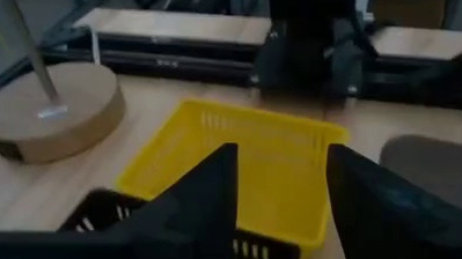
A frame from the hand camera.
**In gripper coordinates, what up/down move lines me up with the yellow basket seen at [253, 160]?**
12.4 cm down

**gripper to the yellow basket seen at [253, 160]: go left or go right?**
left

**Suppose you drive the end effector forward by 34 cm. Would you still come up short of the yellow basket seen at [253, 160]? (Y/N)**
N

